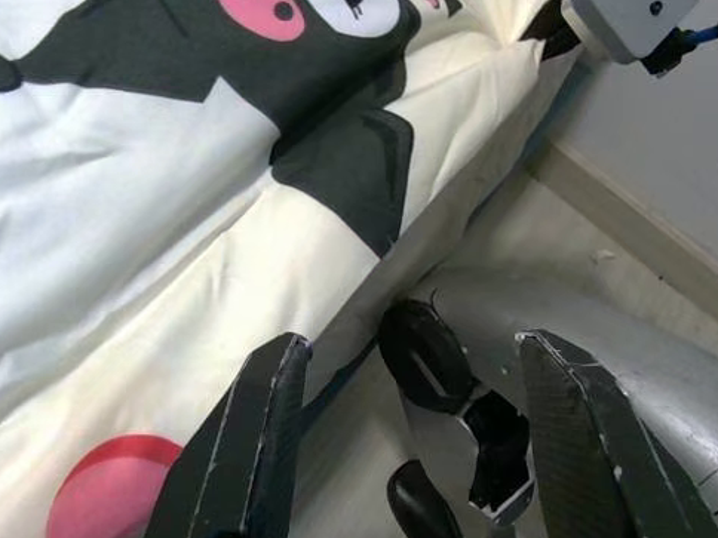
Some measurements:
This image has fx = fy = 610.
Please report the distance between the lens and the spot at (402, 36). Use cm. 29.5
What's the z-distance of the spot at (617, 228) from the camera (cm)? 97.5
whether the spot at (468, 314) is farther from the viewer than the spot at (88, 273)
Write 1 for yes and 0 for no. 1
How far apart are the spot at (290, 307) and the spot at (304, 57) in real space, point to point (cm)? 10.3
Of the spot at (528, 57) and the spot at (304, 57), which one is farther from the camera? spot at (528, 57)
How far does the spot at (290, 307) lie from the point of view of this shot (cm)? 22.6
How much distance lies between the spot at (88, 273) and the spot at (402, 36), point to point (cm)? 18.4
